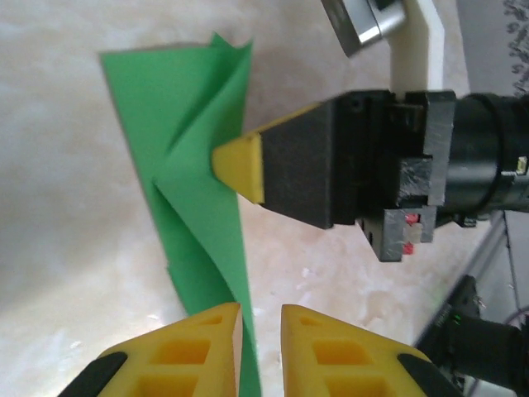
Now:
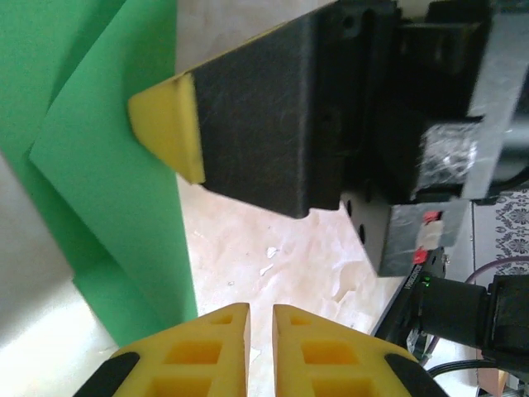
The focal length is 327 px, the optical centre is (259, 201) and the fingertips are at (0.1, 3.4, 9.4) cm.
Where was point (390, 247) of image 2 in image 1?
[386, 238]
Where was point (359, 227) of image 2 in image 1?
[369, 234]
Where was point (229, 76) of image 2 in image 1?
[282, 135]
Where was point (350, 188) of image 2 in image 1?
[363, 214]
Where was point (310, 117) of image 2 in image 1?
[333, 159]
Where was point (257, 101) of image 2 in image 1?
[299, 150]
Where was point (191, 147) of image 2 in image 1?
[256, 178]
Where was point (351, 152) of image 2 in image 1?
[362, 184]
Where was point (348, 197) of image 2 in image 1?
[362, 218]
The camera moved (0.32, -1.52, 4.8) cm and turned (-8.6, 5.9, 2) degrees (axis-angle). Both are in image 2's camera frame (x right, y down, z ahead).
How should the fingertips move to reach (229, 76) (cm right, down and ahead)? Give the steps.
Same point in image 1: (282, 135)
Lens distortion: small, but there's too little parallax to triangulate reliably
Depth by eye ≈ 8.7 cm
Right of the camera = (x − centre x) × depth / focal length = (229 − 259) × 8.7 / 327 = -0.8 cm
Down from the camera = (y − centre y) × depth / focal length = (76 − 201) × 8.7 / 327 = -3.3 cm
Offset = (right, down, depth) − fingertips = (-0.8, -3.3, 8.7) − (0.1, 3.4, 9.4) = (-0.9, -6.7, -0.7) cm
Between the fingers? no
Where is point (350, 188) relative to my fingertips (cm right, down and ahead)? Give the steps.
Same point in image 1: (363, 214)
Lens distortion: small
Without the rotation = (363, 214) rotated by (8.6, -5.9, -2) degrees = (327, 162)
Shift in y = 162 − 188 = -26 px
Pixels from centre = 162 − 201 = -39 px
Depth = (focal length × move down − pixels from centre × move ahead) / shift = (327 × (-1.52) − (-39) × 4.8) / (-26) = (-497.04 − (-187.2)) / (-26) = -309.84 / (-26) = 11.9 cm
Right of the camera = (x − centre x) × depth / focal length = (350 − 259) × 11.9 / 327 = 3.3 cm
Down from the camera = (y − centre y) × depth / focal length = (188 − 201) × 11.9 / 327 = -0.5 cm
Offset = (right, down, depth) − fingertips = (3.3, -0.5, 11.9) − (0.1, 3.4, 9.4) = (3.2, -3.9, 2.5) cm
Between the fingers? no
